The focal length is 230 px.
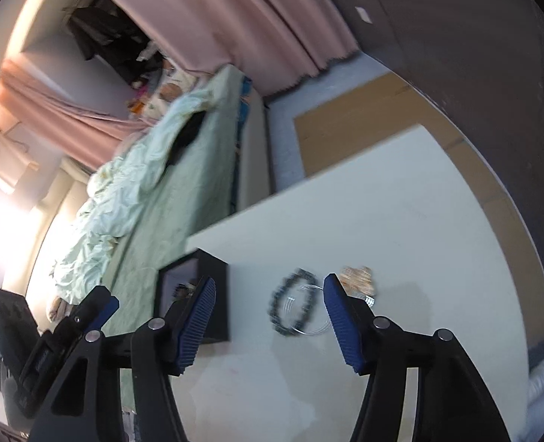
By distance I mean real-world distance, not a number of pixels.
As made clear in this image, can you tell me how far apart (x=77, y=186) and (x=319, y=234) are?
266.6cm

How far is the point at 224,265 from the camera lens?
32.3 centimetres

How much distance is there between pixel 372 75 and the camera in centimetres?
105.5

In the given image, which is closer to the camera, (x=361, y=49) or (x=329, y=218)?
(x=329, y=218)

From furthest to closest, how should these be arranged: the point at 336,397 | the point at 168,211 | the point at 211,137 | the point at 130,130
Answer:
the point at 130,130 > the point at 211,137 > the point at 168,211 > the point at 336,397

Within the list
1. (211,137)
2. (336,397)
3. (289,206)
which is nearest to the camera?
(336,397)

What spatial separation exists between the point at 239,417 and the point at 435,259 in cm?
27.0

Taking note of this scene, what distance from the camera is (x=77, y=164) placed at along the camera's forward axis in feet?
5.834

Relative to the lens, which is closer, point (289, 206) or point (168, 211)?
point (289, 206)

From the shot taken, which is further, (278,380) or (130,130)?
(130,130)

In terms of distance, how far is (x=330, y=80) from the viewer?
1277 millimetres

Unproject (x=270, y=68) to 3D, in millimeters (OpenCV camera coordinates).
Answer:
(-3, -1024, 1304)

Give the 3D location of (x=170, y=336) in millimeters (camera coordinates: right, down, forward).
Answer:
(-37, 43, 71)

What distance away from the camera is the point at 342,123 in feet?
3.319

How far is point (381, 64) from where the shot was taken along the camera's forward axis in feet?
3.466

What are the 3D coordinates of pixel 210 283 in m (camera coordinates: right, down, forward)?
(-0.031, 0.031, 0.110)

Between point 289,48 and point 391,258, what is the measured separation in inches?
58.93

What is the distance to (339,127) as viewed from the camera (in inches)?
39.84

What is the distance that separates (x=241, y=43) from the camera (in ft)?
3.811

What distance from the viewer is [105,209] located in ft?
3.152

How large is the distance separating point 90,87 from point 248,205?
2.255 metres

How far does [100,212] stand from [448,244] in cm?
136.2

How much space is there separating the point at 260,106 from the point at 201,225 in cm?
110.2
